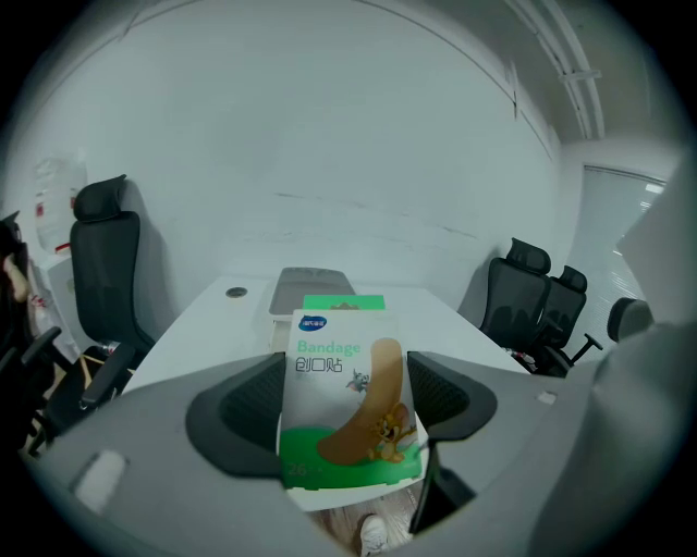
Operator: Tell me the distance from the viewpoint to pixel (270, 186). I need it in centimetres.
Robot: 47.2
Operator: Tell me the distance from the viewpoint to the small white-and-green bandage package at (346, 404). I need it in centimetres.
Robot: 7.2
Operator: Tell me the distance from the viewpoint to pixel (395, 133). I need it in centimetres.
Robot: 48.8
Operator: Tell me the distance from the viewpoint to pixel (205, 218). I need it in centimetres.
Robot: 44.5
Operator: Tell me the distance from the viewpoint to pixel (422, 392). I need it in centimetres.
Robot: 6.9
